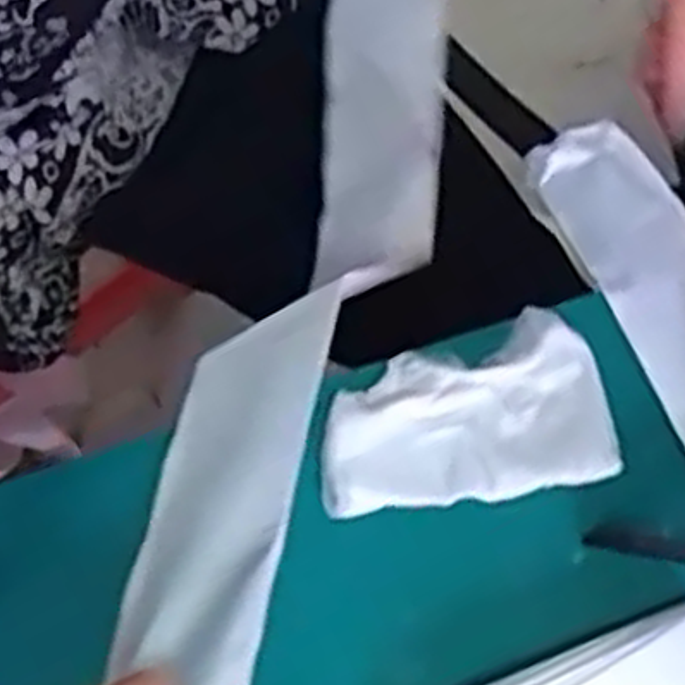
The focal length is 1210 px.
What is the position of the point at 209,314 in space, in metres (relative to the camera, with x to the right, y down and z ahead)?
(-0.126, -0.027, 1.130)

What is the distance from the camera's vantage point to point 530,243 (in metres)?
0.69

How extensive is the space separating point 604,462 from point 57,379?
710mm

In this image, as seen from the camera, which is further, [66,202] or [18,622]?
[66,202]

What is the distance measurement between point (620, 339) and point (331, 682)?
0.16 m

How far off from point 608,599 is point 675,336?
0.09m

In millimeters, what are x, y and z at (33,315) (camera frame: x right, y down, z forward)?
(-147, -12, 561)

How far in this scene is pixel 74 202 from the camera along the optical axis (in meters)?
0.51

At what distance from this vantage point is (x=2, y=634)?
0.38 m

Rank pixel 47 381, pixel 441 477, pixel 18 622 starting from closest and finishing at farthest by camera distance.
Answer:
pixel 18 622 → pixel 441 477 → pixel 47 381

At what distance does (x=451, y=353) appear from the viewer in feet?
1.43

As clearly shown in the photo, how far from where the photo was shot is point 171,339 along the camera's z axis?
1132 millimetres

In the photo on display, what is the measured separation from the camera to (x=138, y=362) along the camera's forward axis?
1.13 metres

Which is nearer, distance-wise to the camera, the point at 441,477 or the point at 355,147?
the point at 441,477

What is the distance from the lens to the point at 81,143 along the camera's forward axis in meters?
0.50

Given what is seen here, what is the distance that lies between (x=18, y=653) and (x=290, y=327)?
5.31 inches

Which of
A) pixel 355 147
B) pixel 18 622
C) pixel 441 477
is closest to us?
pixel 18 622

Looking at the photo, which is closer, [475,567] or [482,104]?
[475,567]

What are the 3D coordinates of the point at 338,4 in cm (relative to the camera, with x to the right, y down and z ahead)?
(-0.2, -13.8, 49.2)

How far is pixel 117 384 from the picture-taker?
1.13 m

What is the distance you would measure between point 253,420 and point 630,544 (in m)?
0.16

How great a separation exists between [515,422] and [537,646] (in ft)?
0.24

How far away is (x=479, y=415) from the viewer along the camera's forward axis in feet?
1.42
